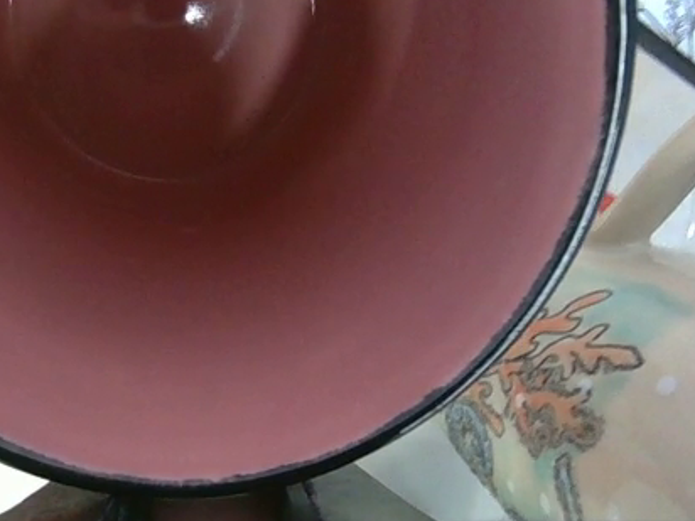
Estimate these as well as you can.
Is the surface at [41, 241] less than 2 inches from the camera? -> no
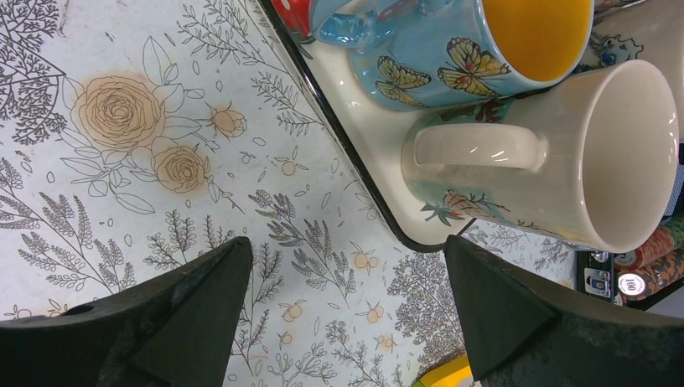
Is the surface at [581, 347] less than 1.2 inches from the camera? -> no
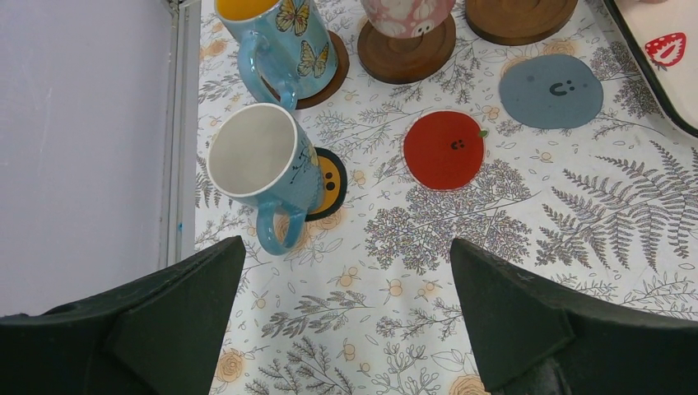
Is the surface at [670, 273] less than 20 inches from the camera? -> yes
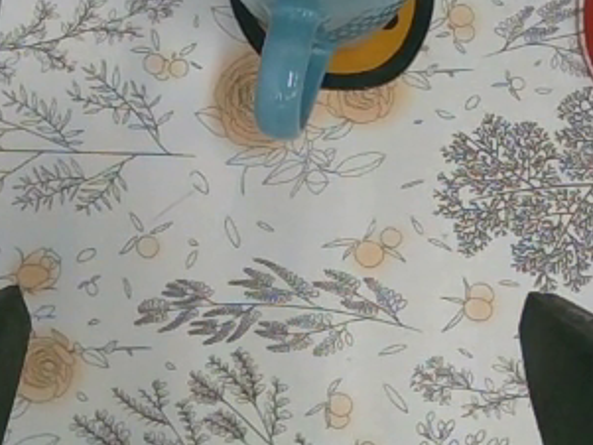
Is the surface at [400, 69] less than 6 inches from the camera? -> no
